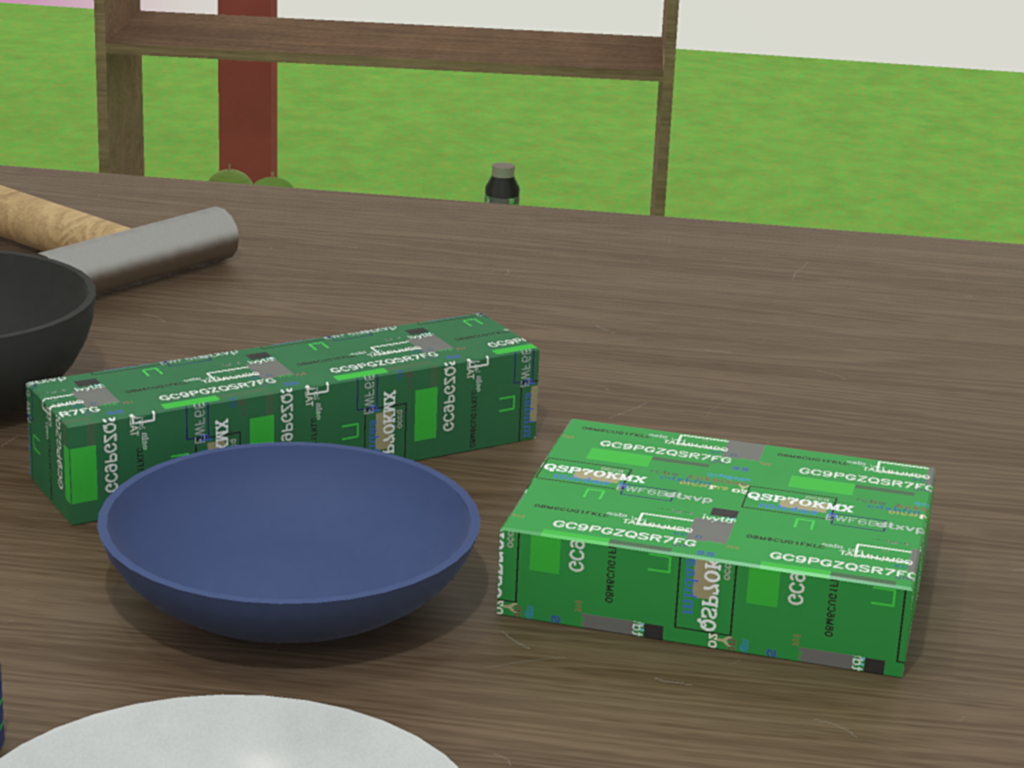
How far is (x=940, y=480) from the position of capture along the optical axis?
0.843 meters

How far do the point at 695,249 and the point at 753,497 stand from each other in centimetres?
38.8

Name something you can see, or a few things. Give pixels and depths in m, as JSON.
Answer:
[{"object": "bowl", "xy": [288, 538], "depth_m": 0.758}]

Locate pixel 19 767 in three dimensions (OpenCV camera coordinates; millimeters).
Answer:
(-135, 105, 586)

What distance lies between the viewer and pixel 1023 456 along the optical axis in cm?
86.9

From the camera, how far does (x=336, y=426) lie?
0.815m

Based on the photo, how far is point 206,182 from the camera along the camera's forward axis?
1192mm

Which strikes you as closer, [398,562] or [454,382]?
[398,562]

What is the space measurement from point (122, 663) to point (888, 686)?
246mm

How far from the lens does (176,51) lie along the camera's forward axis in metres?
2.650

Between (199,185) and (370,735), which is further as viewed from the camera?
(199,185)

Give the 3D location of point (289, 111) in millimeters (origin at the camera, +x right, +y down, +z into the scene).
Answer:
(-464, -568, 4450)

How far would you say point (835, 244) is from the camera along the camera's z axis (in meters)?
1.130

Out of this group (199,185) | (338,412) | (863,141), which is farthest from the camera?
(863,141)

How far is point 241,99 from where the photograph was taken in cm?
329.3

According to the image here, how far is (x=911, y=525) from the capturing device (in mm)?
724

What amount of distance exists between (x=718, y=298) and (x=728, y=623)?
362mm

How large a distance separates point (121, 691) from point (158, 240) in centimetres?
39.3
